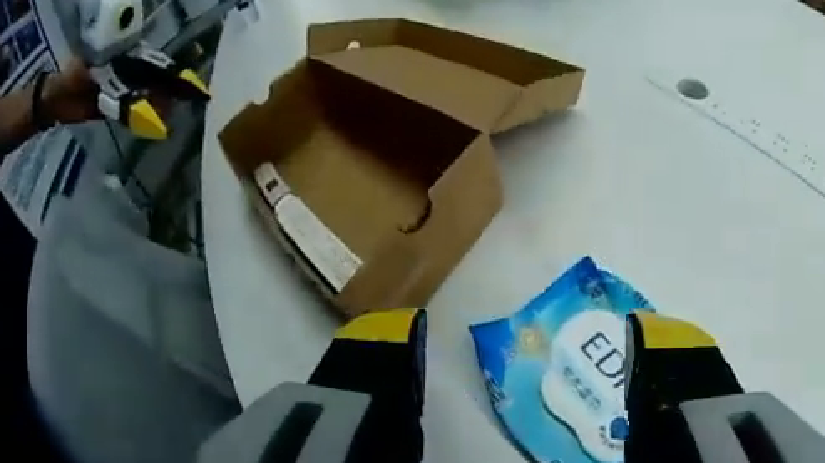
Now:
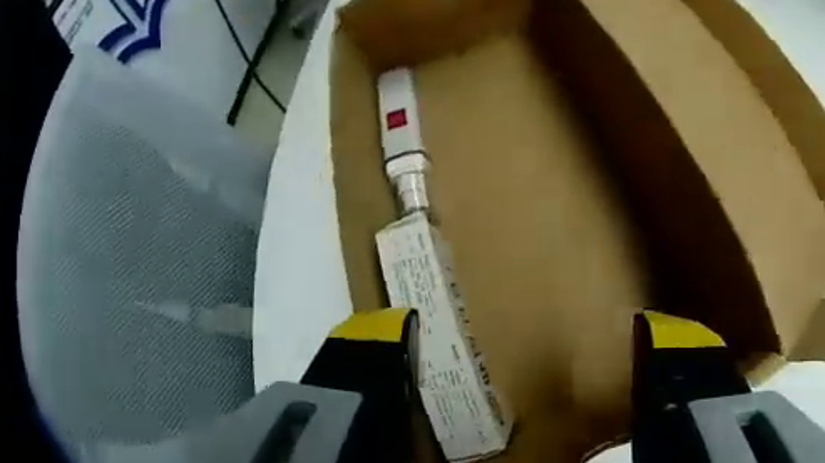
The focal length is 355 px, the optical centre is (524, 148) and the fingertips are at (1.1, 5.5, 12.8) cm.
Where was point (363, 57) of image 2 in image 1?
[239, 166]
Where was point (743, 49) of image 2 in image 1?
[456, 53]
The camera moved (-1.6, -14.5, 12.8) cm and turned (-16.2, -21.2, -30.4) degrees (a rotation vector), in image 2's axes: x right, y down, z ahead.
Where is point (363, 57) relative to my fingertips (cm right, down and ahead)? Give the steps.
Match in image 1: (239, 166)
Lens distortion: too large to triangulate
Depth ≈ 25.2 cm
Right of the camera ≈ -12.6 cm
Down from the camera ≈ -7.2 cm
Offset = (right, down, depth) - fingertips = (-12.6, -7.2, 25.2) - (1.1, 5.5, 12.8) = (-13.7, -12.7, 12.4) cm
Between the fingers? no
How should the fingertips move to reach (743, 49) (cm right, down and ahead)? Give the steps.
Match in image 1: (456, 53)
Lens distortion: too large to triangulate
Depth ≈ 24.5 cm
Right of the camera ≈ 18.1 cm
Down from the camera ≈ -8.2 cm
Offset = (right, down, depth) - fingertips = (18.1, -8.2, 24.5) - (1.1, 5.5, 12.8) = (17.0, -13.7, 11.7) cm
Between the fingers? no
